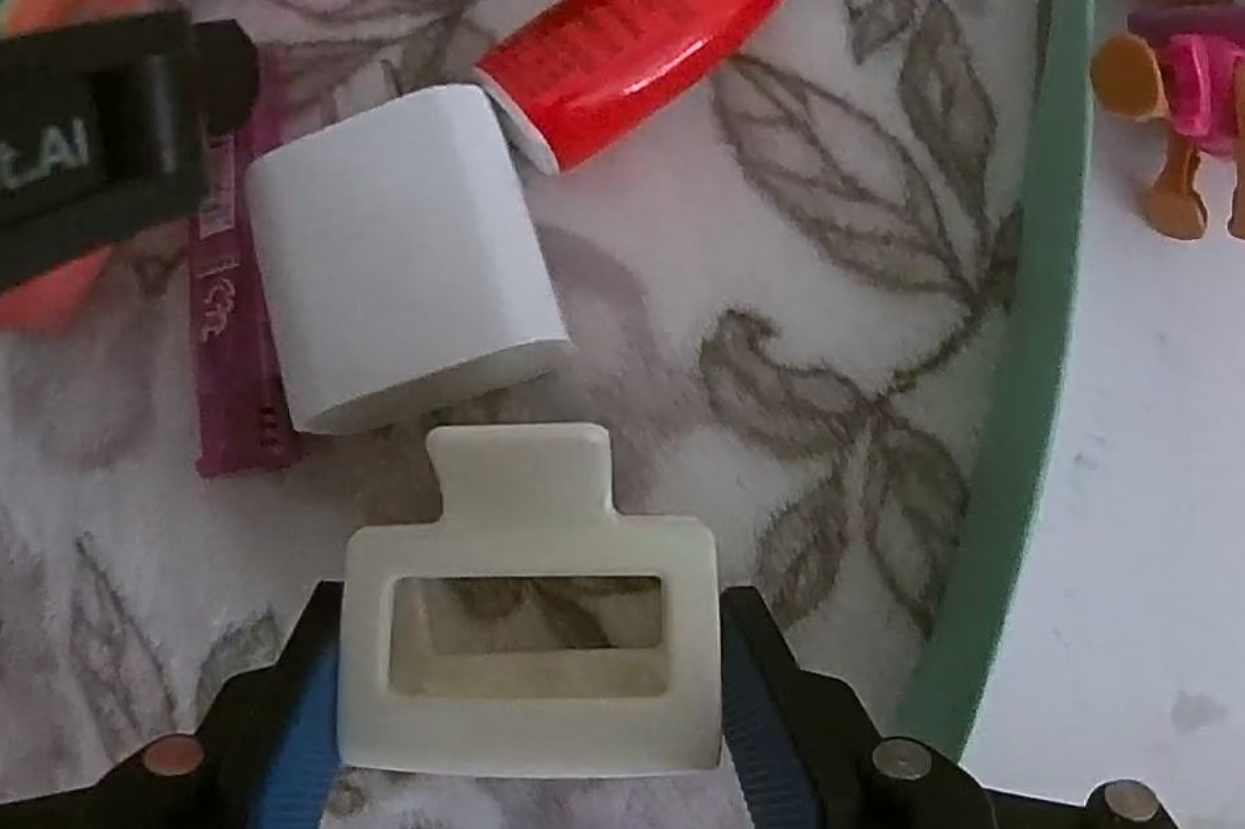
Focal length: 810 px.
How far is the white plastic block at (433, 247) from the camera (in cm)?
11.9
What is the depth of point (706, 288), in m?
0.129
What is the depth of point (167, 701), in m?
0.139
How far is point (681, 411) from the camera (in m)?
0.128
